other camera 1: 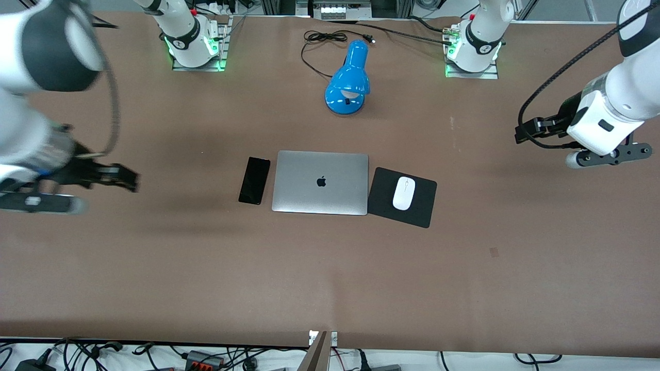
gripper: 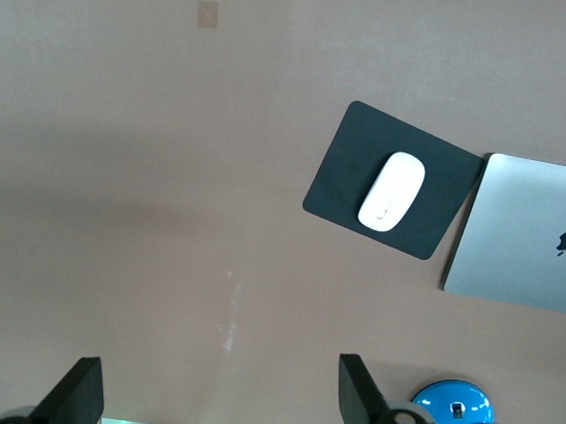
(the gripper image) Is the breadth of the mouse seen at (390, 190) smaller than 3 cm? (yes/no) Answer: no
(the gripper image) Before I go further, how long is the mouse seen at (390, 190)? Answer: 11.3 cm
